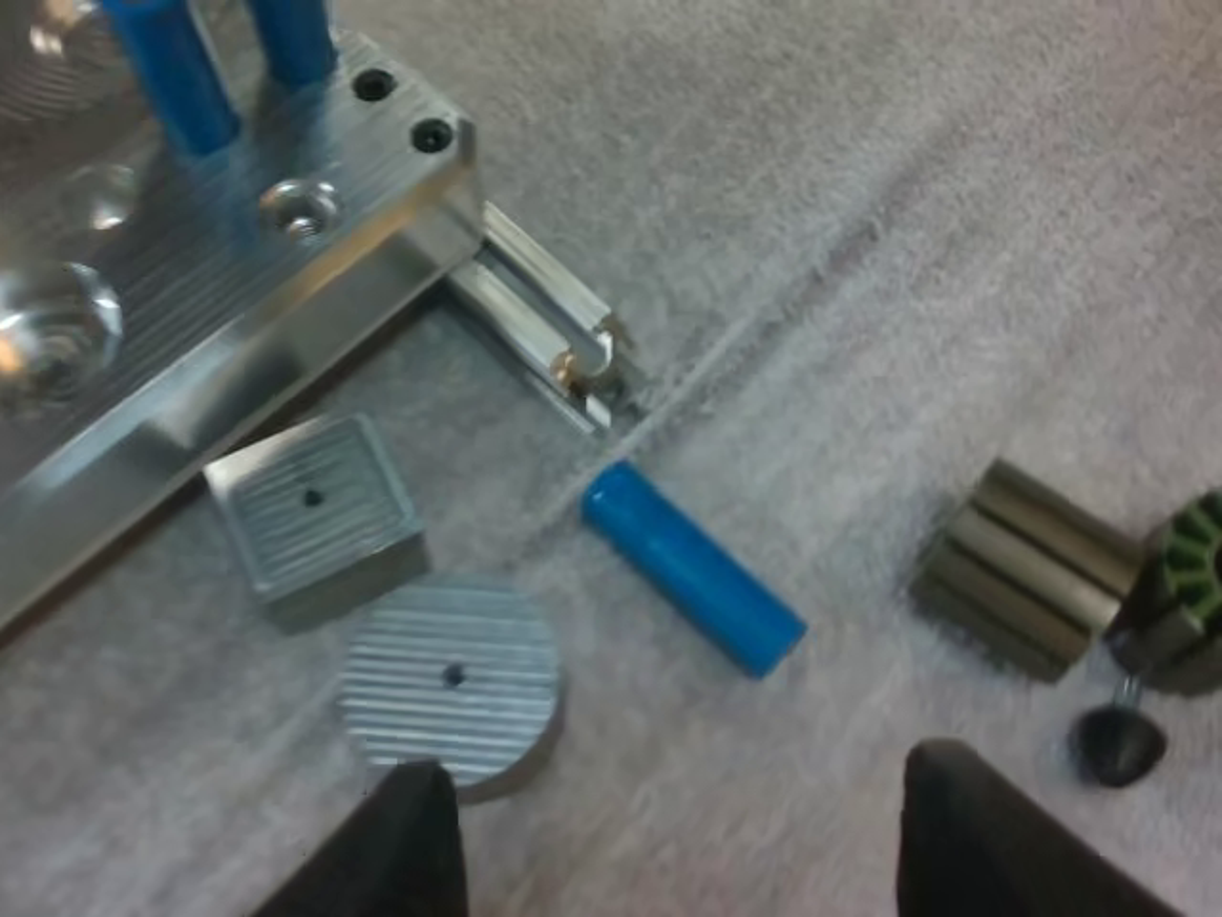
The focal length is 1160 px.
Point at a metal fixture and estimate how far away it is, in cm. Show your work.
Location: (1024, 568)
Endpoints: (950, 523), (1108, 626)
Apparent size = sqrt((1108 - 950)^2 + (626 - 523)^2) = 189 px
True size ≈ 4.1 cm
Distance from the camera = focal length * true size / apparent size = 1160 * 4.1 / 189 = 25.2 cm
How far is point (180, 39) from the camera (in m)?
0.25
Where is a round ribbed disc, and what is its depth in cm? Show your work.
Location: (451, 677)
Endpoints: (354, 640), (558, 723)
Apparent size = sqrt((558 - 354)^2 + (723 - 640)^2) = 220 px
True size ≈ 5.0 cm
Distance from the camera = focal length * true size / apparent size = 1160 * 5.0 / 220 = 26.4 cm
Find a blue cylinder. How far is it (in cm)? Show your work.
Location: (718, 597)
Endpoints: (593, 481), (783, 655)
Apparent size = sqrt((783 - 593)^2 + (655 - 481)^2) = 258 px
True size ≈ 6.5 cm
Distance from the camera = focal length * true size / apparent size = 1160 * 6.5 / 258 = 29.2 cm
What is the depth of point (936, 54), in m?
0.37
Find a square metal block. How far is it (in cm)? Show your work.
Location: (325, 526)
Endpoints: (285, 432), (358, 605)
Apparent size = sqrt((358 - 285)^2 + (605 - 432)^2) = 188 px
True size ≈ 4.6 cm
Distance from the camera = focal length * true size / apparent size = 1160 * 4.6 / 188 = 28.4 cm
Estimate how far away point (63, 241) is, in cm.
27.2
